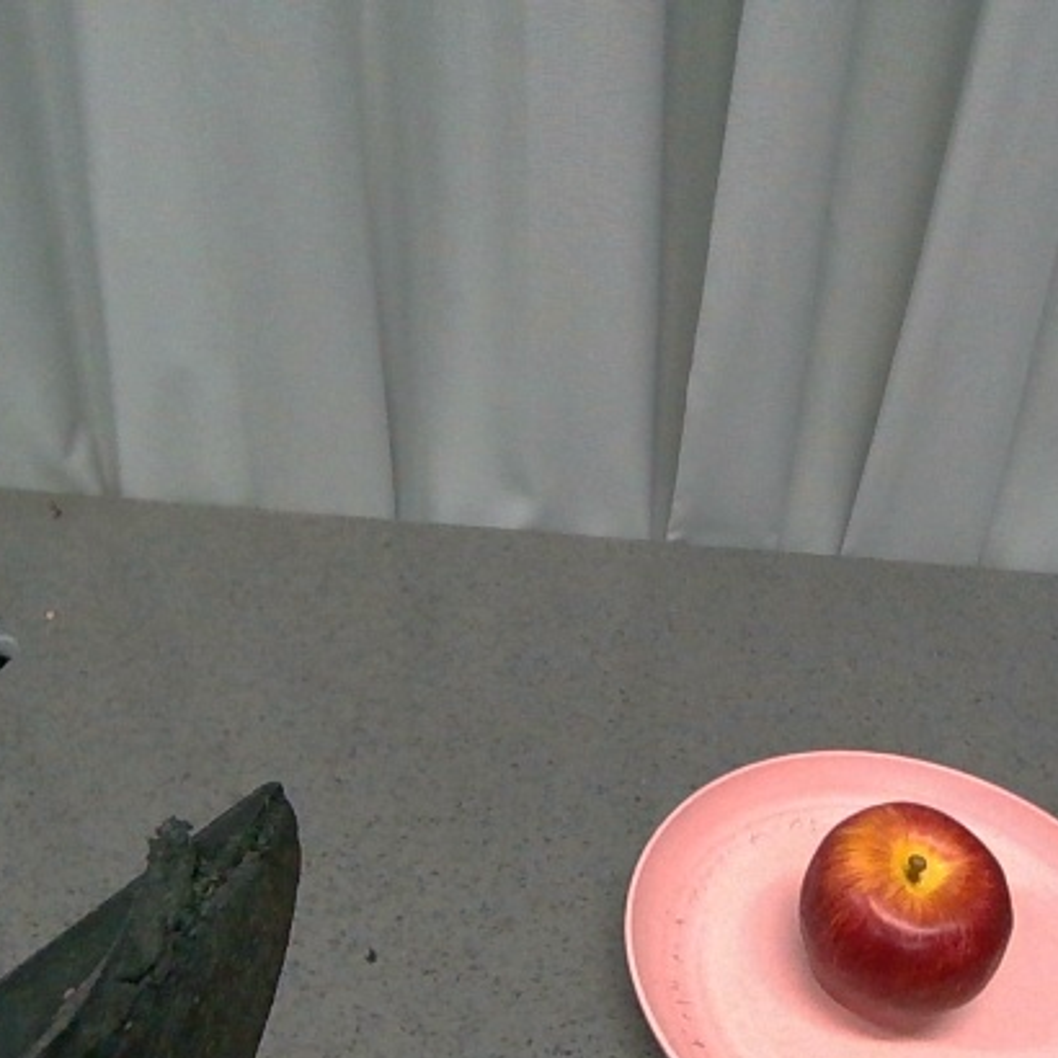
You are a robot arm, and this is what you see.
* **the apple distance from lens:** 37.5 cm
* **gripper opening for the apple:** 7.6 cm
